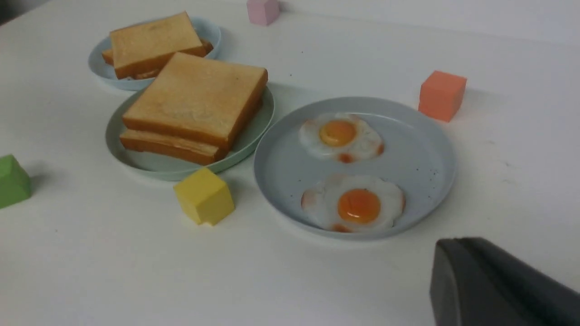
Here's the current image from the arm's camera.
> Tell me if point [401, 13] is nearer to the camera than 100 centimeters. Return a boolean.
True
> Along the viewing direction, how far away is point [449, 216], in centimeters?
Approximately 35.1 centimeters
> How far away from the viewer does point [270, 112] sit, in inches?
Approximately 18.5 inches
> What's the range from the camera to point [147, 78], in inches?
Approximately 21.2 inches
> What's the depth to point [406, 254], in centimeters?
Approximately 32.8 centimeters
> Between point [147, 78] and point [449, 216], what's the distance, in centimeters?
Approximately 40.9 centimeters
